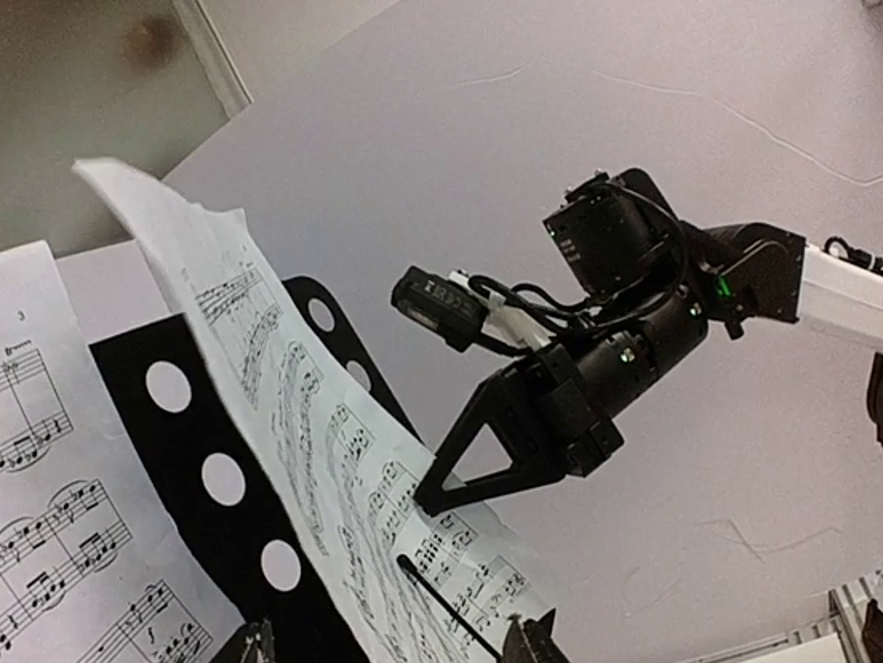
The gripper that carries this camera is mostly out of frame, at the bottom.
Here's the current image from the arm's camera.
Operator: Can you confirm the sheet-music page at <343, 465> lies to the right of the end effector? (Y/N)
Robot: N
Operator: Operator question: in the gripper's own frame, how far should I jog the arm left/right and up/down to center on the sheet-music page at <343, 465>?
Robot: left: 0.024 m, then down: 0.078 m
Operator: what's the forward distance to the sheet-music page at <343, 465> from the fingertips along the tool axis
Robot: 0.173 m
